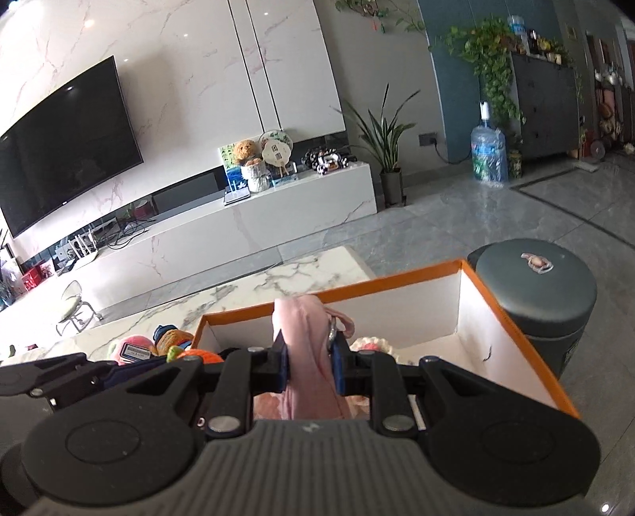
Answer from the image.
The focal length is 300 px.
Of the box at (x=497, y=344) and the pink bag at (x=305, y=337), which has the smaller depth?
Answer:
The pink bag is in front.
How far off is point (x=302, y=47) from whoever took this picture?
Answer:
54.5in, roughly.
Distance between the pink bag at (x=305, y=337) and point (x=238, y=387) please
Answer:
Roughly 1.7in.
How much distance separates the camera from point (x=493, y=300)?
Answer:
9.0in, roughly.
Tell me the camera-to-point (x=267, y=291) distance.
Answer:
Point (x=267, y=291) sits about 21.0in away.
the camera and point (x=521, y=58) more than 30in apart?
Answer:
yep
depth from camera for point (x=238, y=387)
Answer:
Around 2.9in.
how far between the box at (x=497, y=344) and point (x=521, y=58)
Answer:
94.0in
